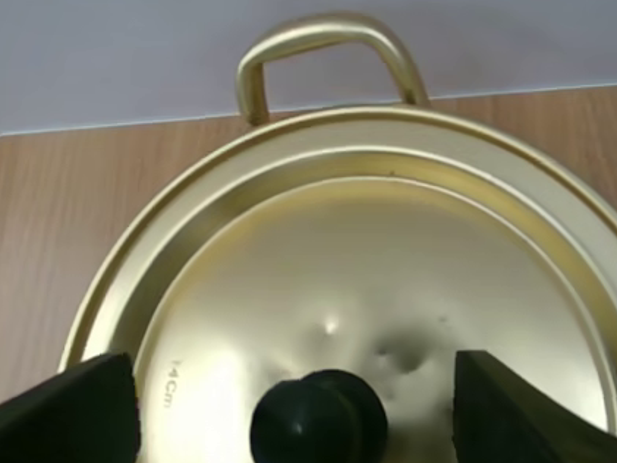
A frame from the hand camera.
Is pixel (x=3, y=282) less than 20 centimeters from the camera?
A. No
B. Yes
A
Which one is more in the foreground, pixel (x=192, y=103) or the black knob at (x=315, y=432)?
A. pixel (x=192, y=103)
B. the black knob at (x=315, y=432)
B
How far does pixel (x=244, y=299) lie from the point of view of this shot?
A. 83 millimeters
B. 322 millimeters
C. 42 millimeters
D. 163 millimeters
D
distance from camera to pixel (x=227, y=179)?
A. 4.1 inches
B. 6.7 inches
B
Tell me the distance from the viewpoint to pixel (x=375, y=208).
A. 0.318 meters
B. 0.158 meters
B
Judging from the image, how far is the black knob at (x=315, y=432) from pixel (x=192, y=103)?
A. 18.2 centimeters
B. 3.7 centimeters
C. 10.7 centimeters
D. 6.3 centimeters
A
